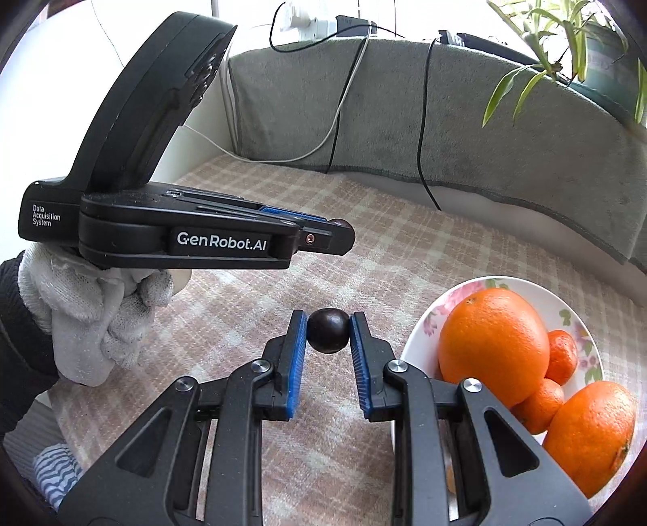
What's nearer the camera in this picture, the spot at x=459, y=243 or the spot at x=299, y=121?
Answer:
the spot at x=459, y=243
How far into the scene is the spot at x=290, y=402, counting from the camera?
Answer:
0.067m
depth from camera for the spot at x=285, y=78
Answer:
0.289m
Report the point-to-point distance between the spot at x=459, y=243 and the spot at x=285, y=78.
Answer:
0.316m
Give me the depth of the spot at x=156, y=251.
Answer:
0.064m
Between the spot at x=290, y=402 and the spot at x=368, y=86, how far is it?
Answer:
0.311m
From the spot at x=480, y=257, how far is the spot at x=156, y=251?
Answer:
0.258m
At what distance from the camera does the spot at x=480, y=257 appear?
Answer:
0.216m
